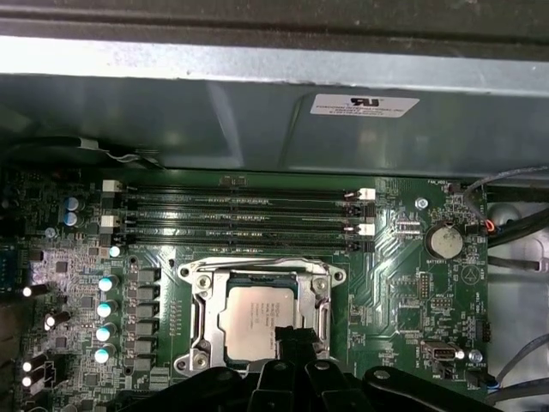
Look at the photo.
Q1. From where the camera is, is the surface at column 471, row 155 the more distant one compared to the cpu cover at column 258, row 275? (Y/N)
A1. N

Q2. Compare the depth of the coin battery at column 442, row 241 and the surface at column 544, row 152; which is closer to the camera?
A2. the surface at column 544, row 152

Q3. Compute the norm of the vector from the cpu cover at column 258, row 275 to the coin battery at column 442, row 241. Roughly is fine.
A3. around 11cm

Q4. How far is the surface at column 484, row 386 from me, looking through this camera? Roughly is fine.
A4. around 19cm

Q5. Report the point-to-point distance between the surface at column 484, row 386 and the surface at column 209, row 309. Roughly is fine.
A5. around 17cm

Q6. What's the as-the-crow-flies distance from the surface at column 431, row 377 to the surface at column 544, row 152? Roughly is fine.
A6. around 14cm

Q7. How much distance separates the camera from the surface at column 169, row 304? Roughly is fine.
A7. around 20cm

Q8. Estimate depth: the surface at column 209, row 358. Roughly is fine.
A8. around 20cm

